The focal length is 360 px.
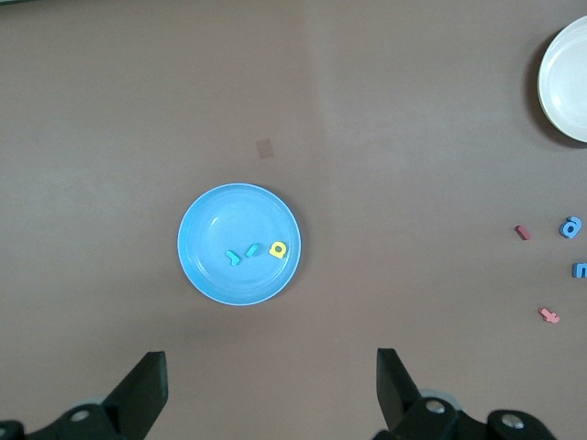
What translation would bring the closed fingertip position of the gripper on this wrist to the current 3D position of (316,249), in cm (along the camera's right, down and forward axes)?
(4.4, -1.9, 42.9)

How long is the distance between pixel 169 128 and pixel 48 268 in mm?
317

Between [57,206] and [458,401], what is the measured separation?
2.503 feet

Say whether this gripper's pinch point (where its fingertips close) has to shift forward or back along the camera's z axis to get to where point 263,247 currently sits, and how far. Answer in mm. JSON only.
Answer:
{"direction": "forward", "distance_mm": 426}

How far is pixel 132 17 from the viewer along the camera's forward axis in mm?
566

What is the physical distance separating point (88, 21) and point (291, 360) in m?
0.650

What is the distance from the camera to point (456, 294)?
598 mm

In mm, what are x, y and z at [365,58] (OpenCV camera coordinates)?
(111, -267, 568)

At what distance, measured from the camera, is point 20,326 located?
1.998ft

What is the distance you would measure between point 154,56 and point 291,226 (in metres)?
0.354

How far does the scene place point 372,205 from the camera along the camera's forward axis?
0.587m

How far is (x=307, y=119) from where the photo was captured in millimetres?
577

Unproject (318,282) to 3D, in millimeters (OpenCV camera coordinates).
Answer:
(37, 99, 598)

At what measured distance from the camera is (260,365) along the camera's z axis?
61.1cm

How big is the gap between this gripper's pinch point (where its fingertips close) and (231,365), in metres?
0.493

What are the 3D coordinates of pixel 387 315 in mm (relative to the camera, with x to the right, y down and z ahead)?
(154, 156, 602)

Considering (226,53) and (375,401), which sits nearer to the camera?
(226,53)

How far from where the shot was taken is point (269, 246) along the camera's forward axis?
1.935 ft

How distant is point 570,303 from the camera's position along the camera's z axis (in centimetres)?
59.8

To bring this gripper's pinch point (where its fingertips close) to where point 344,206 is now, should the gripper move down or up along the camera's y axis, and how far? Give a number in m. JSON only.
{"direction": "up", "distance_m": 0.091}

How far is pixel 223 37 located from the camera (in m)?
0.567

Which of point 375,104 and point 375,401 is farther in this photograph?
point 375,401

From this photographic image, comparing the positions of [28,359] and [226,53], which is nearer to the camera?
[226,53]

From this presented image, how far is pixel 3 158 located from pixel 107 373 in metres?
0.404

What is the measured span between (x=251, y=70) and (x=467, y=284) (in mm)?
503
